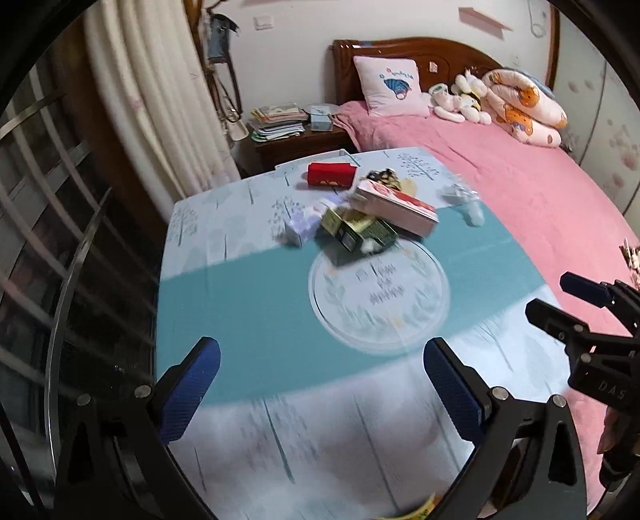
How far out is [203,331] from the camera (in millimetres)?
318

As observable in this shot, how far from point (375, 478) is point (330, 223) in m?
0.349

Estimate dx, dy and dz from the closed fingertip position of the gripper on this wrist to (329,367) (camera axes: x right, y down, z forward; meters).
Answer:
(0.013, 0.082, 0.151)

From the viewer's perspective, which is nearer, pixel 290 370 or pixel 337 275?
pixel 290 370

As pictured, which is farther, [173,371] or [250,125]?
[250,125]

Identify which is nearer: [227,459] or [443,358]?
[443,358]

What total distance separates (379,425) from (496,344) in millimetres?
195

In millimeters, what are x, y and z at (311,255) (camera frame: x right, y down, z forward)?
(-10, -23, 383)

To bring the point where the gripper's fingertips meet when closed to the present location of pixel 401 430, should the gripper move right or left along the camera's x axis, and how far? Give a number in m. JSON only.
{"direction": "right", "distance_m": 0.094}

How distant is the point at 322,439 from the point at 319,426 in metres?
0.017

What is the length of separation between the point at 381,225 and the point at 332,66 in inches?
51.31

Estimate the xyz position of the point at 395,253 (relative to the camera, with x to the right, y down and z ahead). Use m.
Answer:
(0.119, -0.025, 0.371)

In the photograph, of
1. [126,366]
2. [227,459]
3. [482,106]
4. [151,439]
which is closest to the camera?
[151,439]

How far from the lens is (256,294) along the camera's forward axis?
348 mm

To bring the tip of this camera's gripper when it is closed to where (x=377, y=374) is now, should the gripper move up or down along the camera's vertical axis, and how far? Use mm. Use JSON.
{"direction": "down", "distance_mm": 90}

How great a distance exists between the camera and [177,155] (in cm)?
54.8

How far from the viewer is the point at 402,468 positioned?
198 mm

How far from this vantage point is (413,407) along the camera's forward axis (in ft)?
0.791

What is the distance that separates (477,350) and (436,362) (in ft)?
0.806

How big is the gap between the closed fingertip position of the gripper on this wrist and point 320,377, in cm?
17.1

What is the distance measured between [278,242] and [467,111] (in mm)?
1454

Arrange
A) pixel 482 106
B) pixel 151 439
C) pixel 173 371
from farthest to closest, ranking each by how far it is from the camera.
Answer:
1. pixel 482 106
2. pixel 173 371
3. pixel 151 439

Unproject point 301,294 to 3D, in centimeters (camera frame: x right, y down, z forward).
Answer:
(-2.3, 3.4, 34.3)

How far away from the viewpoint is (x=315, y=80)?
43.89 inches

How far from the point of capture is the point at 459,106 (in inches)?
41.57

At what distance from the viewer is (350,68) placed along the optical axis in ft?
3.259

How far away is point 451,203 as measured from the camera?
43.5cm
